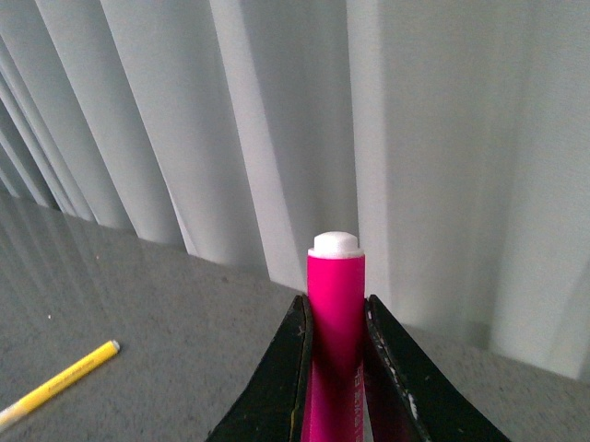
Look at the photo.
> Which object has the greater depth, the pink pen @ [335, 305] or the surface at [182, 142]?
The surface at [182, 142].
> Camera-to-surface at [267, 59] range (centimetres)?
~33.9 cm.
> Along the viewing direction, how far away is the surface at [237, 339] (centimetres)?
~41.2 cm.
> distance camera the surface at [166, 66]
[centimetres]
~41.7 cm.
